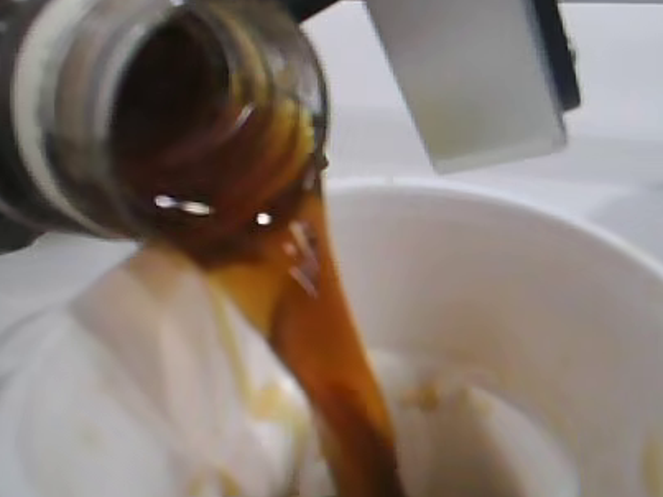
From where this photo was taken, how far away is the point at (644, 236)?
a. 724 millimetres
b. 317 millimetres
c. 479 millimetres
b
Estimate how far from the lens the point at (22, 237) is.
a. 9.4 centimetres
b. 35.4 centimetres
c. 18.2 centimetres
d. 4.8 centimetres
b
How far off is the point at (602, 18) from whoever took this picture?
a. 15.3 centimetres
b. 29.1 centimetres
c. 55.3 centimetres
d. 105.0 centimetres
c
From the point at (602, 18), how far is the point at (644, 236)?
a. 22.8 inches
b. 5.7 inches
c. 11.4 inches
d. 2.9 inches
c
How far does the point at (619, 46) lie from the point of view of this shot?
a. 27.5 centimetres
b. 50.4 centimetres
b
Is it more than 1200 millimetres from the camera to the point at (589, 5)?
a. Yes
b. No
b
